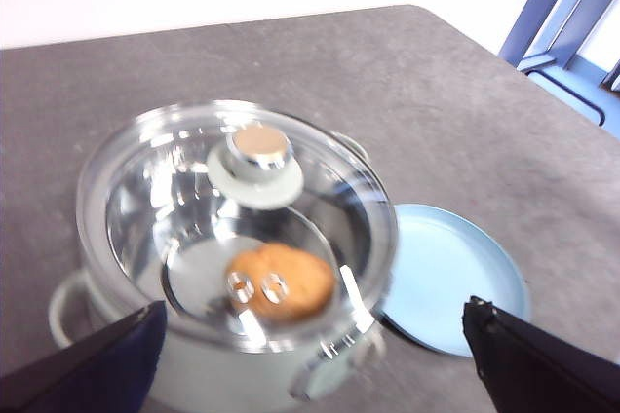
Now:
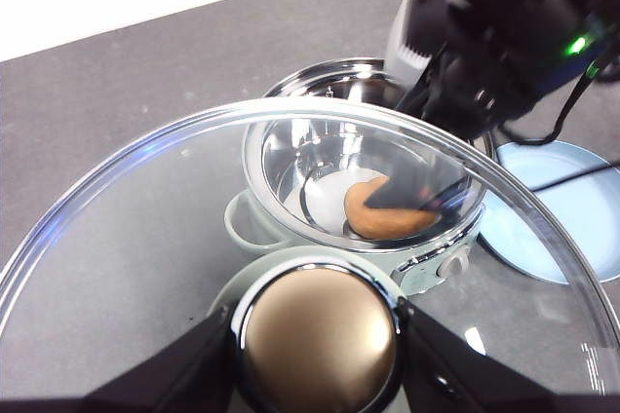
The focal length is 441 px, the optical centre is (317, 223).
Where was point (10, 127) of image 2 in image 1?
out of view
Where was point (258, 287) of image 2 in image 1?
moved
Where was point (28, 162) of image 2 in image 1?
out of view
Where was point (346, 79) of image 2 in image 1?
[218, 132]
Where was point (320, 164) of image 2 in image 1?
[187, 230]
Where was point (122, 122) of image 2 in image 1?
out of view
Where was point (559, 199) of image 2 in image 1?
[438, 263]
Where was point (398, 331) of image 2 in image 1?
on the gripper
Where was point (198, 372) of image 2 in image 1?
on the gripper
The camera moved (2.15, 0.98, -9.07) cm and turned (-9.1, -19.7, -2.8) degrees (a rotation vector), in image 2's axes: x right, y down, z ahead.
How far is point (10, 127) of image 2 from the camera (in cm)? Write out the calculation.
Match in image 1: out of view, so can't triangulate
Estimated depth ≈ 63.0 cm
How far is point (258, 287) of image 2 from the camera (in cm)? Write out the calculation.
Match in image 1: it moved, so can't triangulate
Estimated depth ≈ 11.1 cm
